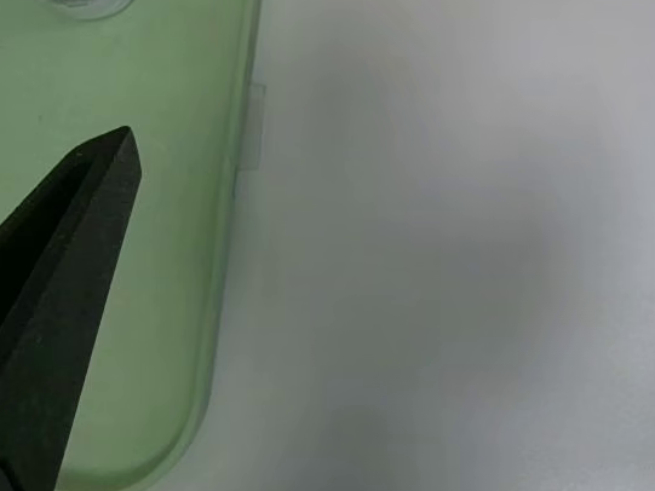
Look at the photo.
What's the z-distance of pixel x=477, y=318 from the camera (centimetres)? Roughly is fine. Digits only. 24
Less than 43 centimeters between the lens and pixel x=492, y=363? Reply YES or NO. YES
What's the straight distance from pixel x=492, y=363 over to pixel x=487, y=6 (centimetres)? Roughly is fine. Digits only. 12
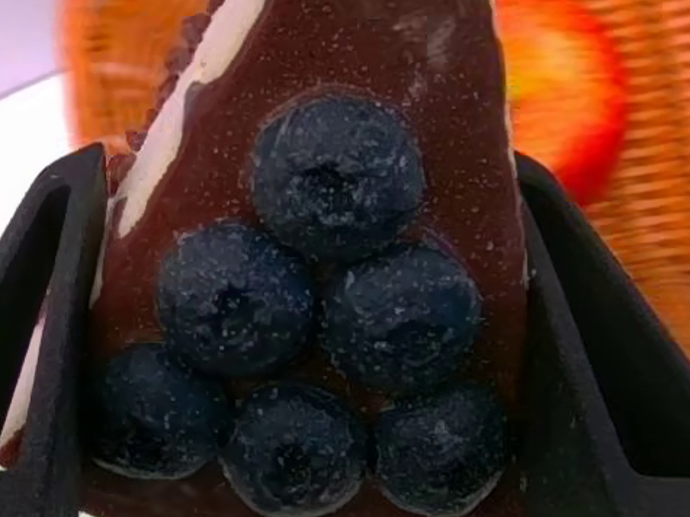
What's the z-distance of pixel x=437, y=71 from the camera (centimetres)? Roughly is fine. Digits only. 10
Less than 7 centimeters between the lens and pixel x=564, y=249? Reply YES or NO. NO
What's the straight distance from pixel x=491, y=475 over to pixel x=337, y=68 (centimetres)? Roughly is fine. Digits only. 5
